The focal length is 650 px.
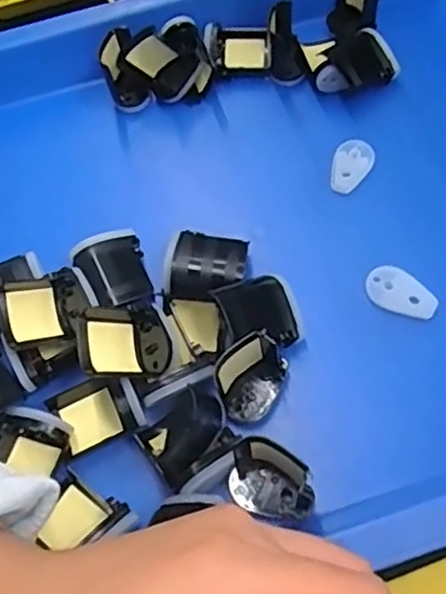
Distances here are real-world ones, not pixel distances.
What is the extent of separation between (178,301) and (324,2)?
22.7 cm

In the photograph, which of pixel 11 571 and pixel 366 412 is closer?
pixel 11 571

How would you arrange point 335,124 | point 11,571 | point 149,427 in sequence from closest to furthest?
point 11,571 → point 149,427 → point 335,124

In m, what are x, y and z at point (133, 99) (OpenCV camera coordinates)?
(-0.056, -0.125, 0.401)

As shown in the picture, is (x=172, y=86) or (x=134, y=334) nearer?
(x=134, y=334)

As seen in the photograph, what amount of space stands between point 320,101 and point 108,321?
0.189m

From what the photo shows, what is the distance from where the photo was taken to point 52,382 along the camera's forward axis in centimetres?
31.1

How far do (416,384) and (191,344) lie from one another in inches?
4.34

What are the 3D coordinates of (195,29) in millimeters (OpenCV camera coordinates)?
(-17, -165, 387)

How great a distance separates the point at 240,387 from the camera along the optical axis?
31.1 cm

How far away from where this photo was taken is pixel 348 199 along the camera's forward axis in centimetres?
35.7

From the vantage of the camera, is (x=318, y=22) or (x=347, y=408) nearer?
(x=347, y=408)

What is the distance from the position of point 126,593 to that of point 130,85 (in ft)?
1.042

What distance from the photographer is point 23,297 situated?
0.320 metres

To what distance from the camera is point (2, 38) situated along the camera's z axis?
1.273 feet

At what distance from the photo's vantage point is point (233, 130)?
1.271 ft

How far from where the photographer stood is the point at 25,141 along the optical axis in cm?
40.0

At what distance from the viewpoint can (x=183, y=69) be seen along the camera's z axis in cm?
39.0

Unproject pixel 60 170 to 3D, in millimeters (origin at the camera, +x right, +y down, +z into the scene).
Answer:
(-100, -78, 395)

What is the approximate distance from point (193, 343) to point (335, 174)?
12.7cm

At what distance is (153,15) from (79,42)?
0.049m

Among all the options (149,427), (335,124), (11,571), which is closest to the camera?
(11,571)

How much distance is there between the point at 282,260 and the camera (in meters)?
0.346
